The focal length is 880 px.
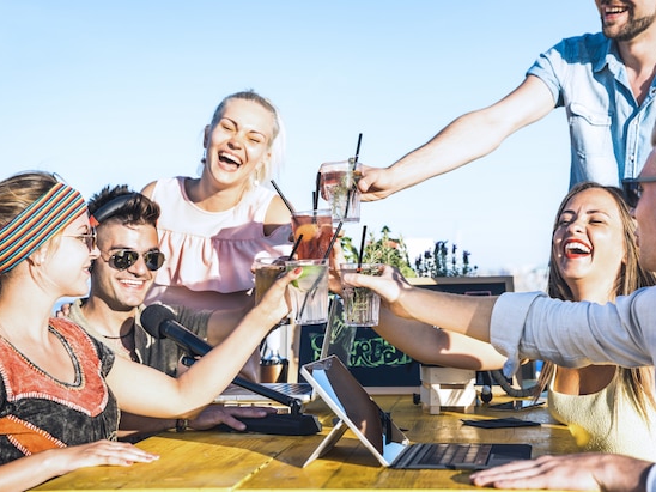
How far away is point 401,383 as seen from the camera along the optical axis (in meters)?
4.41

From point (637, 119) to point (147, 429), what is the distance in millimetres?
2611

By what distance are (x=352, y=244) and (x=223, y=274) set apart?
247cm

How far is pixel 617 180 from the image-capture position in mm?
4104

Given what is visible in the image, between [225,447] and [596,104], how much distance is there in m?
2.63

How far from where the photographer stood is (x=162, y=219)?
443cm

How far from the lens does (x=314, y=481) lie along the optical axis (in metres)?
2.11

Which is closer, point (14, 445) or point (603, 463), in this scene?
point (603, 463)

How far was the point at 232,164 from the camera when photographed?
424 centimetres

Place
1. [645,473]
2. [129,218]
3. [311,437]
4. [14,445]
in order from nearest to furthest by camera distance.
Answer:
[645,473] → [14,445] → [311,437] → [129,218]

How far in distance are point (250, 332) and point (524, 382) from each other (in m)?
1.87

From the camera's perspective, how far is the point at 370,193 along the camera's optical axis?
3480mm

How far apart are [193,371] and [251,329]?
11.3 inches

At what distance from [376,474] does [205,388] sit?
0.84m

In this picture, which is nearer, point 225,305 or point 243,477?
point 243,477

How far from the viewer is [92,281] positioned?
3.77m

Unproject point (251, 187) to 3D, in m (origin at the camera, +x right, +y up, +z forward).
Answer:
(-0.39, 0.30, 4.58)

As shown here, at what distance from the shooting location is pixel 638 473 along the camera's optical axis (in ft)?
6.15

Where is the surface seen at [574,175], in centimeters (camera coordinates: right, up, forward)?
(119, 34, 428)

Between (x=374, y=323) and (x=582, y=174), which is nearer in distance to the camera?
(x=374, y=323)

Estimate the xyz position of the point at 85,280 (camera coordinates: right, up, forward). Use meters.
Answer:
(-0.76, -0.11, 2.76)

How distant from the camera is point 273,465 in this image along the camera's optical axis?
233 cm

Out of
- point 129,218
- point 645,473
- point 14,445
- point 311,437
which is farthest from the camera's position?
point 129,218
